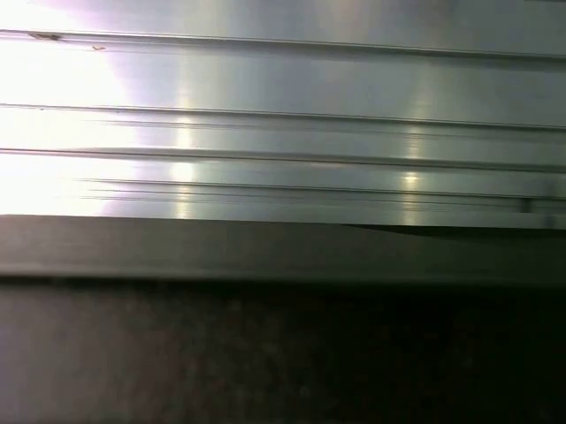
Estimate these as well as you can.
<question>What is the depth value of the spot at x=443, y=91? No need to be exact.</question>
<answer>20 cm</answer>
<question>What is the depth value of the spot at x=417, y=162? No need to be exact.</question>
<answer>20 cm</answer>
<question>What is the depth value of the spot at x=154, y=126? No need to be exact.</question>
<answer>20 cm</answer>
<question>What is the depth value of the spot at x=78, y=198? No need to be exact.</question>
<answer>21 cm</answer>
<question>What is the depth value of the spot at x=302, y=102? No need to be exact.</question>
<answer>20 cm</answer>
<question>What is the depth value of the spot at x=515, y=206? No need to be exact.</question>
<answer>20 cm</answer>
